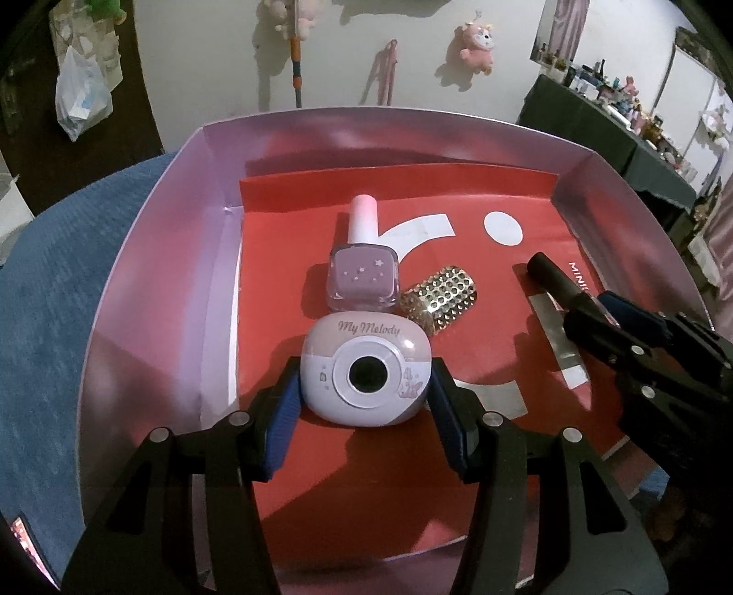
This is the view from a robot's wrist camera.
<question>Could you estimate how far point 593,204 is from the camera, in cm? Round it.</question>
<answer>19 cm</answer>
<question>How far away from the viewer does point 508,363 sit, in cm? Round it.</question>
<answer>13 cm</answer>
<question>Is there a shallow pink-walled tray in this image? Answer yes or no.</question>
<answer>yes</answer>
